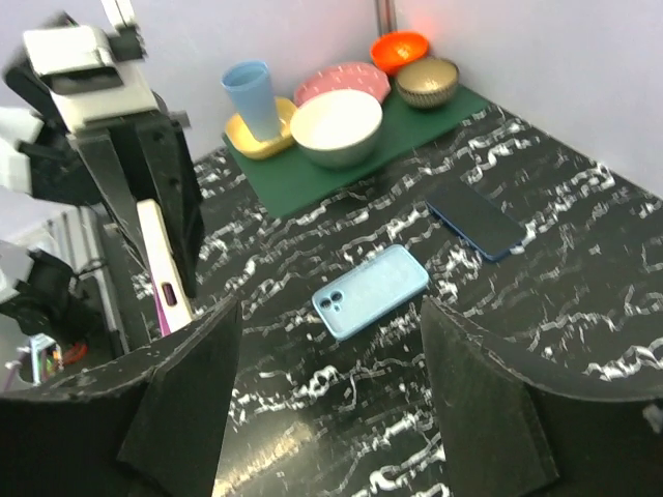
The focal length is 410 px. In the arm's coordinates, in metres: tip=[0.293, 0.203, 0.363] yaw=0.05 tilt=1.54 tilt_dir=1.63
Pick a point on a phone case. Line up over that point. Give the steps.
Phone case: at (385, 282)
Going straight down, the gripper lands at: (392, 477)
Offset right in the picture: about 0.012 m
Offset up in the picture: about 0.238 m
Picture right, in the arm's axes = (cos(yaw), sin(yaw)) = (cos(0.05), sin(0.05)) = (0.999, 0.050)
Picture up, in the arm's axes = (-sin(yaw), cos(yaw)) = (-0.050, 0.999)
Move = offset right * picture right + offset up * picture up = 0.012 * (0.999, 0.050) + 0.238 * (-0.050, 0.999) = (0.000, 0.238) m
Target = tip + move = (0.293, 0.203) + (0.000, 0.238) = (0.293, 0.441) m
Distance to move = sqrt(0.000^2 + 0.238^2) = 0.238 m
Lined up already (within 0.02 m)? 0.238 >= 0.02, so no
